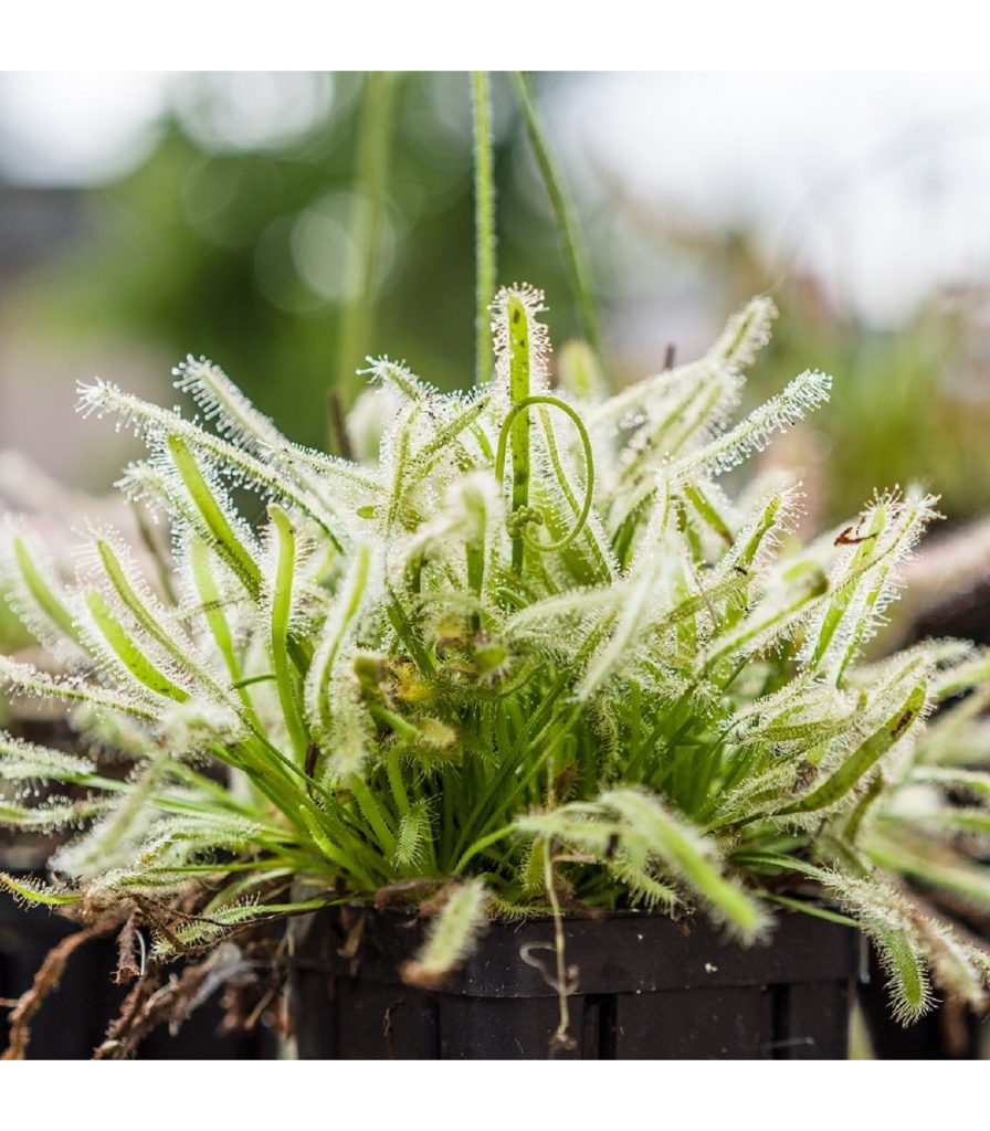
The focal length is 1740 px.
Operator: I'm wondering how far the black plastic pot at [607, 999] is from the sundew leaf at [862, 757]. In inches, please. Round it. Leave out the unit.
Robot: 2
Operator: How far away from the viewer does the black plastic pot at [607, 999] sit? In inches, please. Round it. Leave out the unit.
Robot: 10
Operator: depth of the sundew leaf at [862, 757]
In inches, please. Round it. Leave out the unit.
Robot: 9
